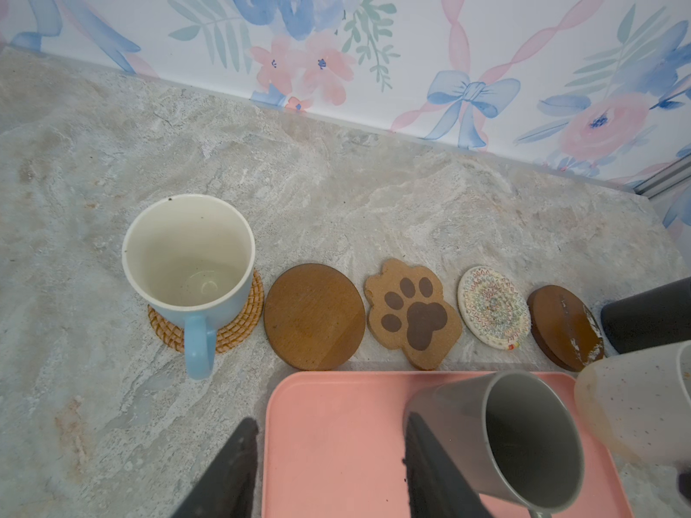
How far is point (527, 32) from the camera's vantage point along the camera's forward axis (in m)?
0.415

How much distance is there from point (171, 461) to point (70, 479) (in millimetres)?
68

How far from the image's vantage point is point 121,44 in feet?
1.221

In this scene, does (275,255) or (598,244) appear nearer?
(275,255)

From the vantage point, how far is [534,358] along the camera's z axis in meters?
0.381

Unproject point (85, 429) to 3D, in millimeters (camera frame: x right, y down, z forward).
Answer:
(-206, 126, 214)

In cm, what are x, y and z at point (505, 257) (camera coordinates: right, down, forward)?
(23.3, -0.1, 44.4)

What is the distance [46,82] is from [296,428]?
473 mm

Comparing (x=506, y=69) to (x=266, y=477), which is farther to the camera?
(x=506, y=69)

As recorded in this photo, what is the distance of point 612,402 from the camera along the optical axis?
0.877ft

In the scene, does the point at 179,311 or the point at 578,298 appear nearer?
the point at 179,311

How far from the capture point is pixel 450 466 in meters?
0.073

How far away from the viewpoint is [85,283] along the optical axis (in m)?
0.256

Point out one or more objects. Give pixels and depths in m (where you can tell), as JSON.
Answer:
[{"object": "worn brown round coaster", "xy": [563, 326], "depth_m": 0.403}, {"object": "black mug", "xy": [677, 314]}, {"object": "plain brown round", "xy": [312, 316], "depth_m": 0.301}, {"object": "light blue mug", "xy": [187, 268]}, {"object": "grey mug", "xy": [520, 434], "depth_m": 0.250}, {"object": "tray", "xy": [323, 493], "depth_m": 0.245}]

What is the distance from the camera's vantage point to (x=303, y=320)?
11.63 inches

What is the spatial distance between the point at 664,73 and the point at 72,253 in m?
0.817

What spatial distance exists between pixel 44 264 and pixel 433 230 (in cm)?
44.0

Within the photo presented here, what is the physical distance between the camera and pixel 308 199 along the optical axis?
14.93 inches
